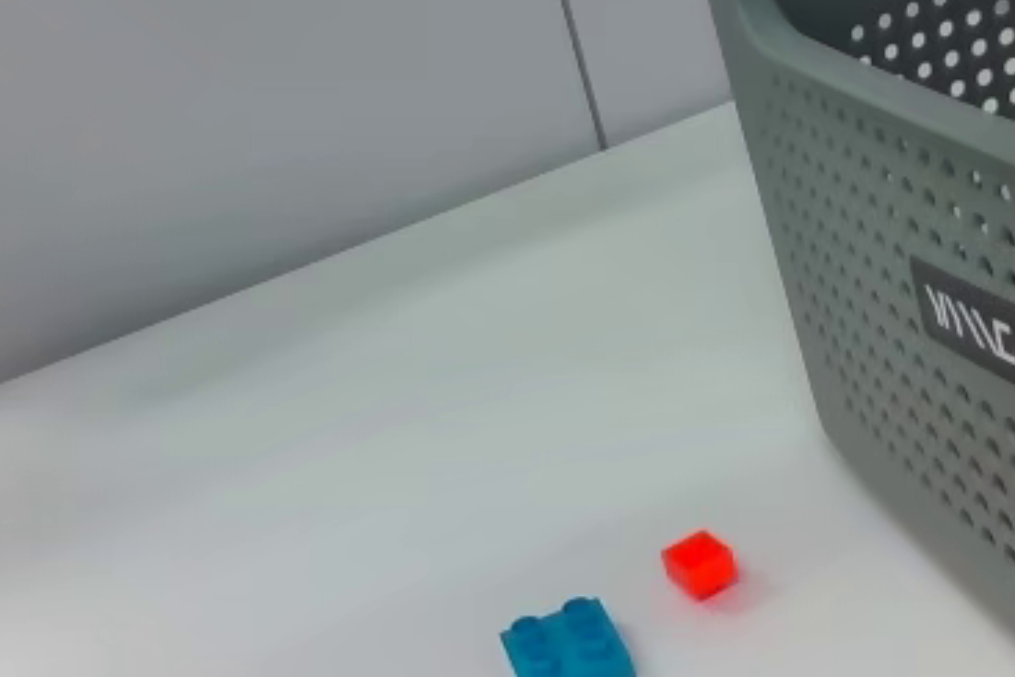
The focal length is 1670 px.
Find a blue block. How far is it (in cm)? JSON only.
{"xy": [568, 656], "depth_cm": 48.0}
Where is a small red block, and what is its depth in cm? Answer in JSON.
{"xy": [695, 562], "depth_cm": 49.9}
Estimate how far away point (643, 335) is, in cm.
66.8
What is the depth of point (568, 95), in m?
0.871
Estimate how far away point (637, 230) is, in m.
0.766
